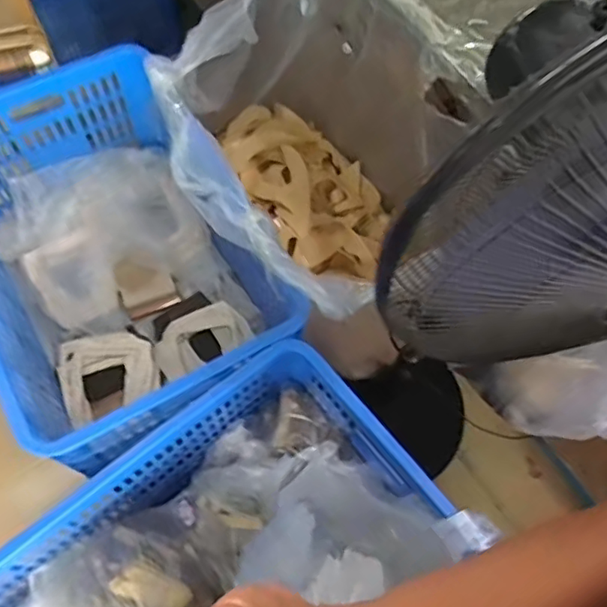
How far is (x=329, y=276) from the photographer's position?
46.76 inches

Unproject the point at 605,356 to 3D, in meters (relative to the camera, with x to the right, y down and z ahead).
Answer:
(0.381, 0.068, 0.746)

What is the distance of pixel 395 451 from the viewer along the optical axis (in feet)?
2.408

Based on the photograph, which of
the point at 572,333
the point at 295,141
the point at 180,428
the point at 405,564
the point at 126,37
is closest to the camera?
the point at 572,333

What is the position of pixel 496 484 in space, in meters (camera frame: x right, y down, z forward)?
(0.427, 0.402, 1.298)

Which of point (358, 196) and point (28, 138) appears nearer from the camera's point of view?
point (28, 138)

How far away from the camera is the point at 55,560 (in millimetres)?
750

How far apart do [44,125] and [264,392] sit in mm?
602

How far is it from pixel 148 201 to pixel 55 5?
72.5 cm

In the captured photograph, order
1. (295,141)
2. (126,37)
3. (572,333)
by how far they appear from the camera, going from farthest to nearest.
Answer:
1. (126,37)
2. (295,141)
3. (572,333)

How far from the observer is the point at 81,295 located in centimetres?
108.5

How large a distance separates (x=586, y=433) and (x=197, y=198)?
2.213ft

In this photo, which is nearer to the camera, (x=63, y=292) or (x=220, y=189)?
(x=220, y=189)

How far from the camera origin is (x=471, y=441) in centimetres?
132.0

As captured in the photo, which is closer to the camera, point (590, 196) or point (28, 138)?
point (590, 196)

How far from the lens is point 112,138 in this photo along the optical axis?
1110 mm

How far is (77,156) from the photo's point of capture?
43.32 inches

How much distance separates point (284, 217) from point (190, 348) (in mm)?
316

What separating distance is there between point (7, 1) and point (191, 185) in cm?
50.2

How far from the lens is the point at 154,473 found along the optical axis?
823mm

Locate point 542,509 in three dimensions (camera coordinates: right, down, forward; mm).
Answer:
(524, 451, 1282)

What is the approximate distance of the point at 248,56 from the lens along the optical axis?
3.890 ft

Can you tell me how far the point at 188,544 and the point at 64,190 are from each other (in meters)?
0.719
